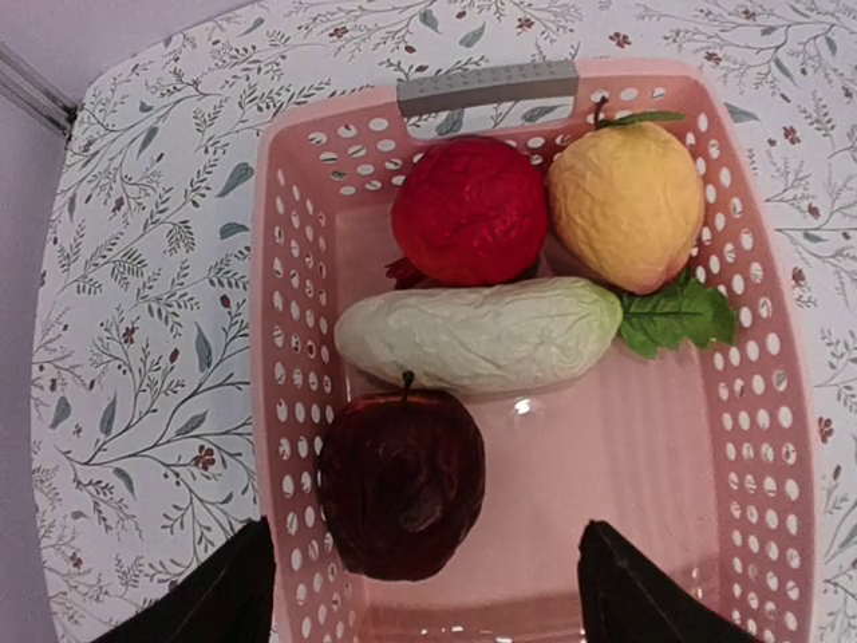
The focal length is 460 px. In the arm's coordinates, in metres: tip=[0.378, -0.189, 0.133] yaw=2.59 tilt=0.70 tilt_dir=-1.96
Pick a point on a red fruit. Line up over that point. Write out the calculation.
Red fruit: at (469, 208)
Going straight down, the gripper lands at: (452, 499)
Gap right in the picture ≈ 0.010 m
Gap up in the picture ≈ 0.115 m
Picture right, in the arm's axes = (cos(yaw), sin(yaw)) = (cos(2.59), sin(2.59)) = (-0.852, 0.524)
Picture up, in the arm's axes = (-sin(yaw), cos(yaw)) = (-0.524, -0.852)
Move = gap right × picture right + gap up × picture up = 0.010 × (-0.852, 0.524) + 0.115 × (-0.524, -0.852) = (-0.069, -0.093) m
Target = tip + move = (0.378, -0.189) + (-0.069, -0.093) = (0.309, -0.282) m
Length of the move = √((-0.069)² + (-0.093)²) = 0.116 m
Lined up already (within 0.02 m)? 0.116 ≥ 0.02, so no
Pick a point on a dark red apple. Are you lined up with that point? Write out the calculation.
Dark red apple: at (403, 454)
Going straight down, the gripper lands at: (452, 499)
Gap right in the picture ≈ -0.017 m
Gap up in the picture ≈ 0.018 m
Picture right, in the arm's axes = (cos(yaw), sin(yaw)) = (cos(2.59), sin(2.59)) = (-0.852, 0.524)
Picture up, in the arm's axes = (-sin(yaw), cos(yaw)) = (-0.524, -0.852)
Move = gap right × picture right + gap up × picture up = -0.017 × (-0.852, 0.524) + 0.018 × (-0.524, -0.852) = (0.005, -0.024) m
Target = tip + move = (0.378, -0.189) + (0.005, -0.024) = (0.383, -0.213) m
Length of the move = √(0.005² + (-0.024)²) = 0.025 m
Lined up (within 0.02 m)? 0.025 ≥ 0.02, so no
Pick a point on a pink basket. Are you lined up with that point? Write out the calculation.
Pink basket: at (686, 448)
Going straight down, the gripper lands at: (452, 499)
Gap right in the picture ≈ 0.117 m
Gap up in the picture ≈ 0.010 m
Picture right, in the arm's axes = (cos(yaw), sin(yaw)) = (cos(2.59), sin(2.59)) = (-0.852, 0.524)
Picture up, in the arm's axes = (-sin(yaw), cos(yaw)) = (-0.524, -0.852)
Move = gap right × picture right + gap up × picture up = 0.117 × (-0.852, 0.524) + 0.010 × (-0.524, -0.852) = (-0.105, 0.053) m
Target = tip + move = (0.378, -0.189) + (-0.105, 0.053) = (0.273, -0.136) m
Length of the move = √((-0.105)² + 0.053²) = 0.118 m
Lined up (within 0.02 m)? 0.118 ≥ 0.02, so no
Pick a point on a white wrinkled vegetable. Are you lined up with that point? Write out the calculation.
White wrinkled vegetable: at (533, 334)
Going straight down, the gripper lands at: (452, 499)
Gap right in the picture ≈ 0.033 m
Gap up in the picture ≈ 0.064 m
Picture right, in the arm's axes = (cos(yaw), sin(yaw)) = (cos(2.59), sin(2.59)) = (-0.852, 0.524)
Picture up, in the arm's axes = (-sin(yaw), cos(yaw)) = (-0.524, -0.852)
Move = gap right × picture right + gap up × picture up = 0.033 × (-0.852, 0.524) + 0.064 × (-0.524, -0.852) = (-0.062, -0.037) m
Target = tip + move = (0.378, -0.189) + (-0.062, -0.037) = (0.316, -0.226) m
Length of the move = √((-0.062)² + (-0.037)²) = 0.072 m
Lined up (within 0.02 m)? 0.072 ≥ 0.02, so no
